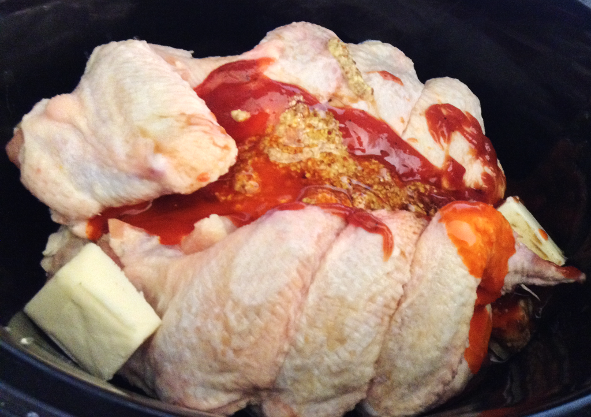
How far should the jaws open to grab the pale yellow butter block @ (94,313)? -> Around 3.8 centimetres, I'd say.
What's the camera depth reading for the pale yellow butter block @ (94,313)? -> 24.9 centimetres or so.
